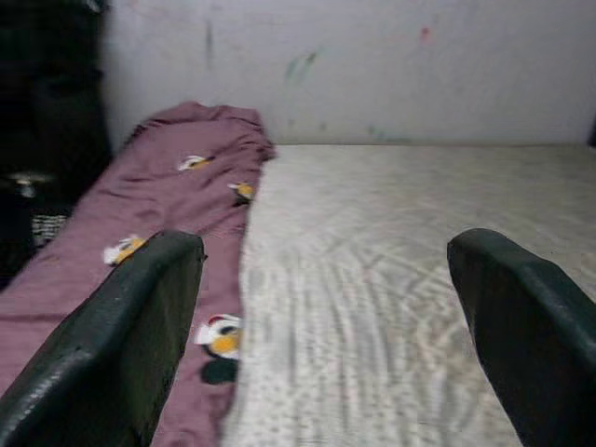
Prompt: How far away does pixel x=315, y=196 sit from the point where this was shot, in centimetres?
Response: 101.1 centimetres

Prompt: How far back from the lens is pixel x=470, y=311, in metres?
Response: 0.094 metres

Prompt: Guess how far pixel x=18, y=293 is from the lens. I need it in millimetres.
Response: 659 millimetres

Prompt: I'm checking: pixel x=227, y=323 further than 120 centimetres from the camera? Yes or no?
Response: No

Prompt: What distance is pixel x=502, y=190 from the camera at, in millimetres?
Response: 1065 millimetres

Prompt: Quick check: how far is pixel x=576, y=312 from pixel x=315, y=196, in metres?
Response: 0.952 metres

